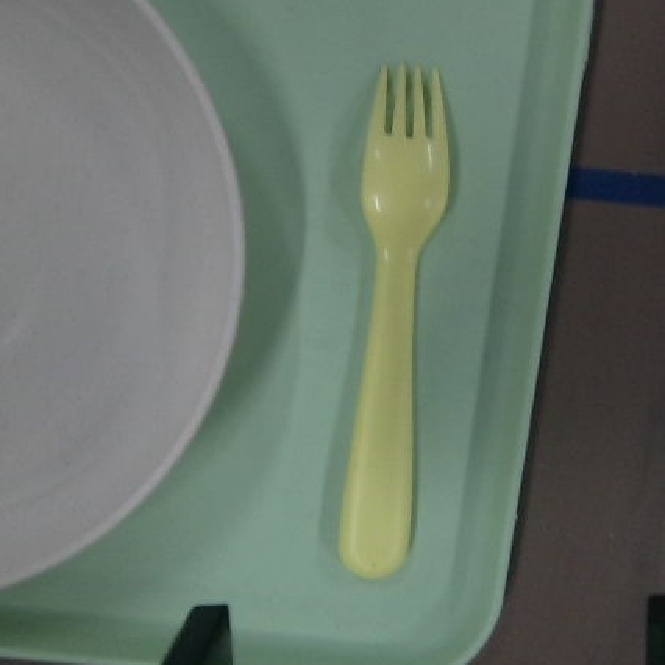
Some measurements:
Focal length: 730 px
Which would be closer to the fingertips, the plate at pixel (60, 211) or the fork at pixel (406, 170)? Format: JSON

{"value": "fork"}

